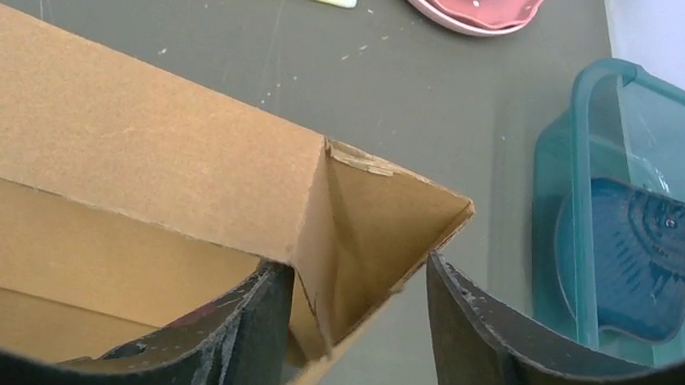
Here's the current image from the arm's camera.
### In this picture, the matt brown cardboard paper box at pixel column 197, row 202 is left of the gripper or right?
left

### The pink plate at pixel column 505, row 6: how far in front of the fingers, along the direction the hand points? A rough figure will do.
roughly 15 in

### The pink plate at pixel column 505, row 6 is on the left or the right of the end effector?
right

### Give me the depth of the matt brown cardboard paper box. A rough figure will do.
roughly 5 in

